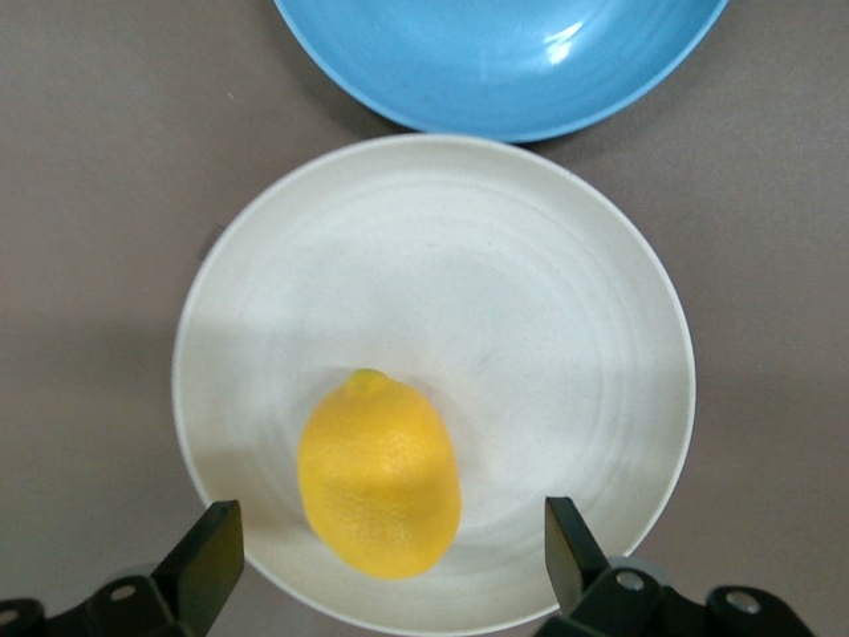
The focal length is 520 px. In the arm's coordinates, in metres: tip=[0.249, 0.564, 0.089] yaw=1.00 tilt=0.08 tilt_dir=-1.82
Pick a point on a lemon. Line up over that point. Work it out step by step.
Lemon: pixel (381, 475)
Where the gripper would land: (401, 480)
Offset right in the picture ≈ -0.007 m
Offset up in the picture ≈ 0.002 m
Picture right, in the arm's axes = (cos(yaw), sin(yaw)) = (cos(1.00), sin(1.00)) = (0.540, 0.841)
Picture up, in the arm's axes = (-sin(yaw), cos(yaw)) = (-0.841, 0.540)
Move = offset right × picture right + offset up × picture up = -0.007 × (0.540, 0.841) + 0.002 × (-0.841, 0.540) = (-0.005, -0.005) m
Target = tip + move = (0.249, 0.564) + (-0.005, -0.005) = (0.244, 0.559) m
Length of the move = √((-0.005)² + (-0.005)²) = 0.007 m
Lined up to begin with (within 0.02 m)? 0.007 < 0.02, so yes
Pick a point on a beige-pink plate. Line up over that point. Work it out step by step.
Beige-pink plate: pixel (531, 319)
Where the gripper would land: (401, 480)
Offset right in the picture ≈ 0.053 m
Offset up in the picture ≈ 0.049 m
Picture right, in the arm's axes = (cos(yaw), sin(yaw)) = (cos(1.00), sin(1.00)) = (0.540, 0.841)
Picture up, in the arm's axes = (-sin(yaw), cos(yaw)) = (-0.841, 0.540)
Move = offset right × picture right + offset up × picture up = 0.053 × (0.540, 0.841) + 0.049 × (-0.841, 0.540) = (-0.013, 0.071) m
Target = tip + move = (0.249, 0.564) + (-0.013, 0.071) = (0.236, 0.635) m
Length of the move = √((-0.013)² + 0.071²) = 0.072 m
Lined up to begin with (within 0.02 m)? 0.072 ≥ 0.02, so no
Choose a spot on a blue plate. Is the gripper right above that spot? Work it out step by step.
Blue plate: pixel (506, 67)
Where the gripper would land: (401, 480)
Offset right in the picture ≈ 0.040 m
Offset up in the picture ≈ 0.158 m
Picture right, in the arm's axes = (cos(yaw), sin(yaw)) = (cos(1.00), sin(1.00)) = (0.540, 0.841)
Picture up, in the arm's axes = (-sin(yaw), cos(yaw)) = (-0.841, 0.540)
Move = offset right × picture right + offset up × picture up = 0.040 × (0.540, 0.841) + 0.158 × (-0.841, 0.540) = (-0.111, 0.119) m
Target = tip + move = (0.249, 0.564) + (-0.111, 0.119) = (0.138, 0.683) m
Length of the move = √((-0.111)² + 0.119²) = 0.163 m
Lined up (within 0.02 m)? 0.163 ≥ 0.02, so no
